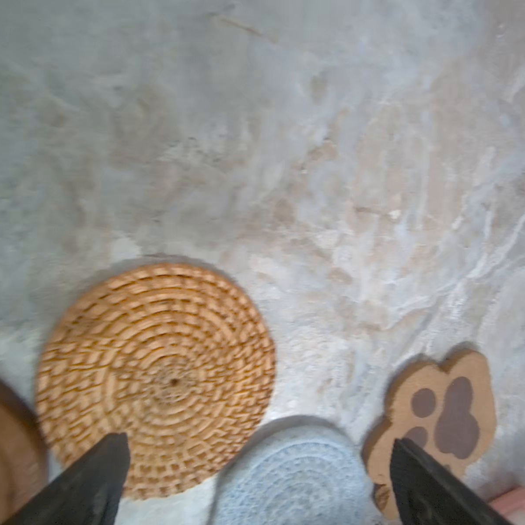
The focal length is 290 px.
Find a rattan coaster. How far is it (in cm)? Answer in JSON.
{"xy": [155, 377], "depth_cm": 13.8}
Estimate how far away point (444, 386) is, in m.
0.207
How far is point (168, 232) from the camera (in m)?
0.134
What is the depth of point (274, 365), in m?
0.158
